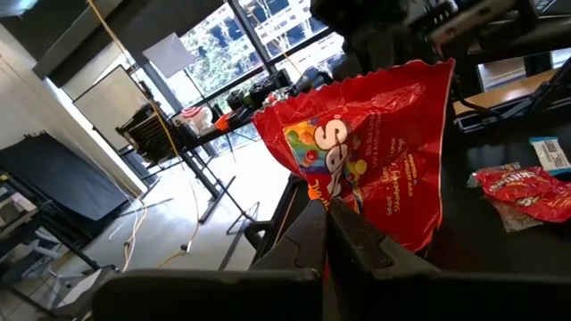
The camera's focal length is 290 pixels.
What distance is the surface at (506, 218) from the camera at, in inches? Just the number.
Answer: 14.8
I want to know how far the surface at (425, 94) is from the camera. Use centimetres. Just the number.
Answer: 9.8
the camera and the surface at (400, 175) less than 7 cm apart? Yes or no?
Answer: no
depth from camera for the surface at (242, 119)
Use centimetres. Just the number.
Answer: 211.2
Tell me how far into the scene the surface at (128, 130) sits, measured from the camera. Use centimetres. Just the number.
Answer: 233.0
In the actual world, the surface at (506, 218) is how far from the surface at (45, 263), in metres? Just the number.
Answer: 4.406
